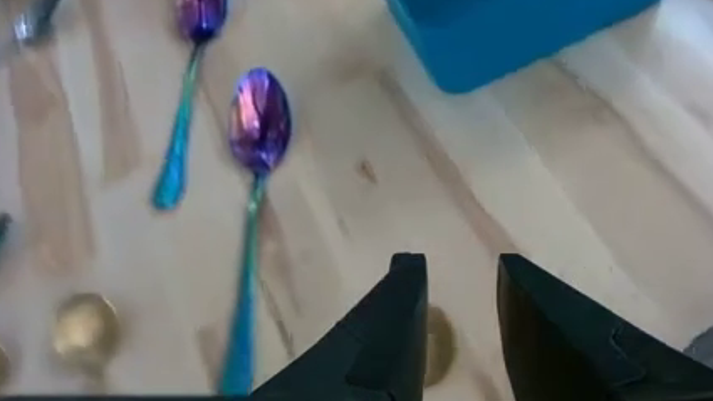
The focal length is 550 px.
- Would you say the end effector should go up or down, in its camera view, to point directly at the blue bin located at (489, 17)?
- Up
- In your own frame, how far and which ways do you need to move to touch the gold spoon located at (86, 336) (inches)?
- Left by 7.6 in, down by 4.9 in, forward by 6.0 in
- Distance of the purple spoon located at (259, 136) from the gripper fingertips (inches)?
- 10.1 in
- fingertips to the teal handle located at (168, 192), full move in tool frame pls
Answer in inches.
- Left by 6.8 in, down by 2.8 in, forward by 9.1 in
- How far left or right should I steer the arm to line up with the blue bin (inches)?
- Right by 1.0 in
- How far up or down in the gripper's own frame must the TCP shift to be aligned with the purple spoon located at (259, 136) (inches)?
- Down by 1.3 in
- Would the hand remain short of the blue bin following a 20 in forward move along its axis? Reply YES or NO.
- NO
